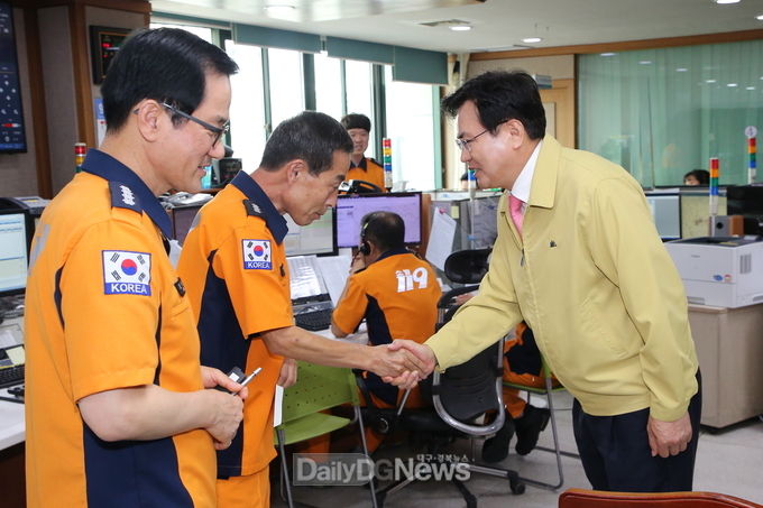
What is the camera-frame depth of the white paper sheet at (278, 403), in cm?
185.4
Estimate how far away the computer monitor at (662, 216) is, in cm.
540.6
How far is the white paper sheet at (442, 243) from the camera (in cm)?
433.6
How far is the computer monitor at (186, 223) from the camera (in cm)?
334.6
